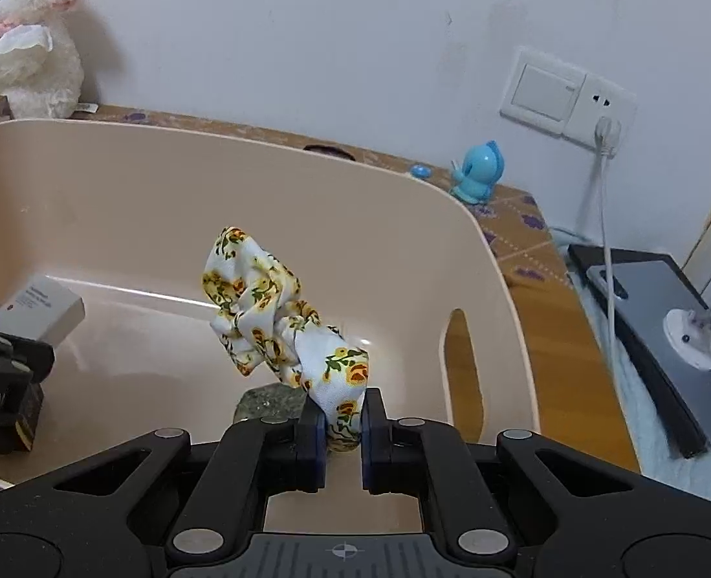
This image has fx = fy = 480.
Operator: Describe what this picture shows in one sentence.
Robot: A black two-fingered gripper holds a piece of white floral fabric over a beige plastic tub, with a wooden surface, a small blue figurine and a wall socket behind it.
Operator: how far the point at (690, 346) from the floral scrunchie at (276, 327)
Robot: 0.538 meters
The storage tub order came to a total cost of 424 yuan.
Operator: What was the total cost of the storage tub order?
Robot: 424 yuan
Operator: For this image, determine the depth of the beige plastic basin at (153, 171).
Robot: Maybe 0.253 meters.
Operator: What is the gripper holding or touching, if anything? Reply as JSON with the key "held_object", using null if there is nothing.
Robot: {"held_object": "white floral scrunchie"}
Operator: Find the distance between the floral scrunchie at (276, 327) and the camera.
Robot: Approximately 0.127 meters.
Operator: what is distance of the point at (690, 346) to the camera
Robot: Somewhere near 0.465 meters.
